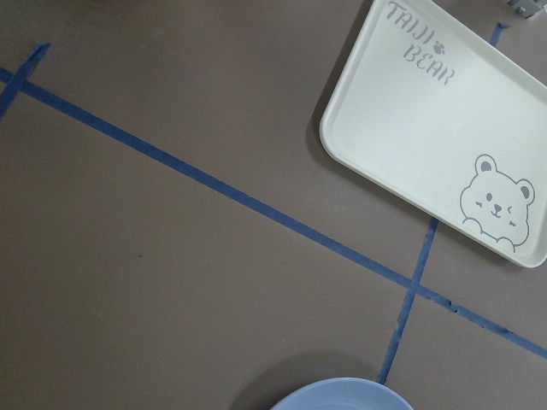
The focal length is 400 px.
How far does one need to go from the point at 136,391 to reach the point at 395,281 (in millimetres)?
255

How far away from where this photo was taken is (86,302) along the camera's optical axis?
0.310 meters

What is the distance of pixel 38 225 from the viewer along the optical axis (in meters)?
0.306

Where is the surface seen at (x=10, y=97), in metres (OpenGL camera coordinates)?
(-0.206, 0.086, -0.310)

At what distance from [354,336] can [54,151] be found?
307 millimetres

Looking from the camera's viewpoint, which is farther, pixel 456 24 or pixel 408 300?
pixel 456 24

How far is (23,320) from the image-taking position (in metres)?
0.296

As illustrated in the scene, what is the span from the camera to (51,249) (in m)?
0.307

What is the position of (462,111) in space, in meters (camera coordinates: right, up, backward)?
(0.212, 0.108, -0.446)

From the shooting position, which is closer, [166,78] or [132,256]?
[132,256]

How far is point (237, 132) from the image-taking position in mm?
364

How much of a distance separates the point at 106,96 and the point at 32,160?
0.077 m

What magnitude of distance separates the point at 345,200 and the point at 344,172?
2.7 centimetres

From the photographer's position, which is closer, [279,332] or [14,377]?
[14,377]

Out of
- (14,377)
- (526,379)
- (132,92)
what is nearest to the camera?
(14,377)

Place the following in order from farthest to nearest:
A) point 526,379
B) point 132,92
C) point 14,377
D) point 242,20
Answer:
1. point 526,379
2. point 242,20
3. point 132,92
4. point 14,377

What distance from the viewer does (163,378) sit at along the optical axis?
1.053ft

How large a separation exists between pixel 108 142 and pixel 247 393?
0.242 meters

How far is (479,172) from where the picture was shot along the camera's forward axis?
44.4 cm

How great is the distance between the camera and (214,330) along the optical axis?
1.107 feet

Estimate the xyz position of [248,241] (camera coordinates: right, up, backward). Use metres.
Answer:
(-0.023, -0.030, -0.355)

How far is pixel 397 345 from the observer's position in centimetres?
39.0

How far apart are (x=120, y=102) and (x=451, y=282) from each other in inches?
14.47
